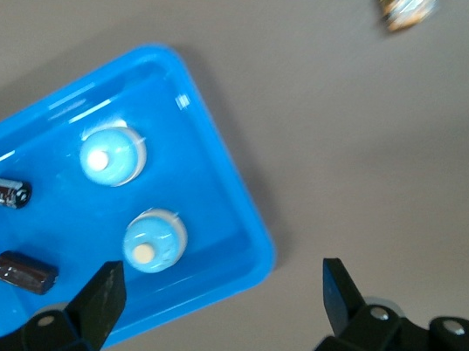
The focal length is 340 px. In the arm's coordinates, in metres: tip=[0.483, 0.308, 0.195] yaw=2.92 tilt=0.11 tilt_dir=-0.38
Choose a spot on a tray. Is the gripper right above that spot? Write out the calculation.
Tray: at (244, 195)
Going straight down, the gripper lands at: (253, 180)
Error right in the image ~ -0.006 m
Error up in the image ~ -0.008 m
Image right, in the arm's axes = (cos(yaw), sin(yaw)) = (cos(2.92), sin(2.92)) = (-0.976, 0.220)
Image up, in the arm's axes = (-sin(yaw), cos(yaw)) = (-0.220, -0.976)
Move = error right * image right + error up * image up = -0.006 * (-0.976, 0.220) + (-0.008) * (-0.220, -0.976) = (0.008, 0.006) m
New position = tip + move = (0.483, 0.308) + (0.008, 0.006) = (0.491, 0.314) m
Distance to move = sqrt(0.008**2 + 0.006**2) = 0.010 m
Lined up (within 0.02 m)? 0.010 < 0.02, so yes
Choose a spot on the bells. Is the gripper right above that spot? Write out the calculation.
Bells: at (113, 156)
Going straight down, the gripper lands at: (253, 180)
Error right in the image ~ -0.134 m
Error up in the image ~ 0.031 m
Image right, in the arm's axes = (cos(yaw), sin(yaw)) = (cos(2.92), sin(2.92)) = (-0.976, 0.220)
Image up, in the arm's axes = (-sin(yaw), cos(yaw)) = (-0.220, -0.976)
Move = error right * image right + error up * image up = -0.134 * (-0.976, 0.220) + 0.031 * (-0.220, -0.976) = (0.124, -0.060) m
New position = tip + move = (0.483, 0.308) + (0.124, -0.060) = (0.607, 0.248) m
Distance to move = sqrt(0.124**2 + (-0.060)**2) = 0.138 m
Lined up (within 0.02 m)? 0.138 >= 0.02, so no
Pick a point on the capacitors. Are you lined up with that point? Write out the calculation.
Capacitors: at (2, 192)
Going straight down, the gripper lands at: (253, 180)
Error right in the image ~ -0.263 m
Error up in the image ~ -0.008 m
Image right, in the arm's axes = (cos(yaw), sin(yaw)) = (cos(2.92), sin(2.92)) = (-0.976, 0.220)
Image up, in the arm's axes = (-sin(yaw), cos(yaw)) = (-0.220, -0.976)
Move = error right * image right + error up * image up = -0.263 * (-0.976, 0.220) + (-0.008) * (-0.220, -0.976) = (0.258, -0.050) m
New position = tip + move = (0.483, 0.308) + (0.258, -0.050) = (0.741, 0.258) m
Distance to move = sqrt(0.258**2 + (-0.050)**2) = 0.263 m
Lined up (within 0.02 m)? 0.263 >= 0.02, so no
